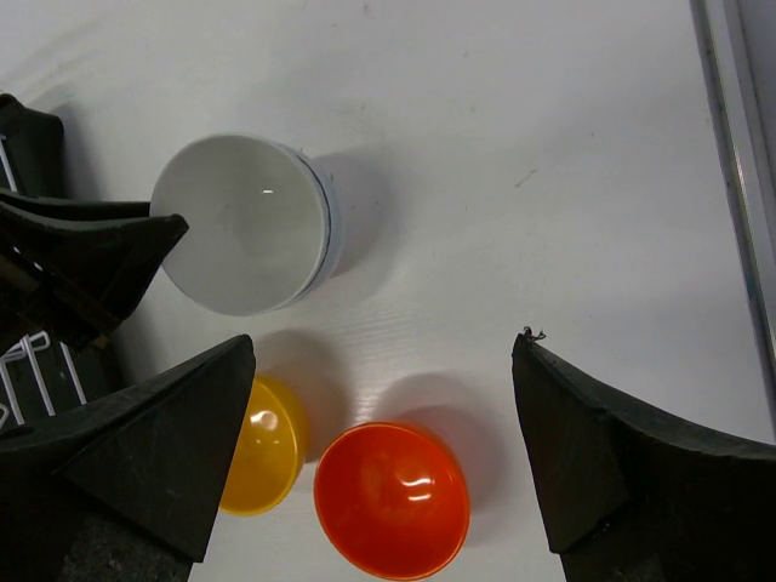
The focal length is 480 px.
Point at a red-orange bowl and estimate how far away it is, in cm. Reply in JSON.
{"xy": [391, 500], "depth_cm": 35.8}
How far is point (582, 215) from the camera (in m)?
0.329
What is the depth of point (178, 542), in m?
0.100
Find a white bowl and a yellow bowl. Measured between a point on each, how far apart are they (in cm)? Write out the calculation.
White bowl: at (244, 223), depth ≈ 35.7 cm
Yellow bowl: at (261, 450), depth ≈ 39.3 cm
Offset in the image plane ≈ 18.3 cm
Depth offset = 39.3 − 35.7 = 3.6 cm
Total distance = √(offset in the image plane² + depth offset²) = √(18.3² + 3.6²) = 18.7 cm
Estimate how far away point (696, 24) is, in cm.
30.4
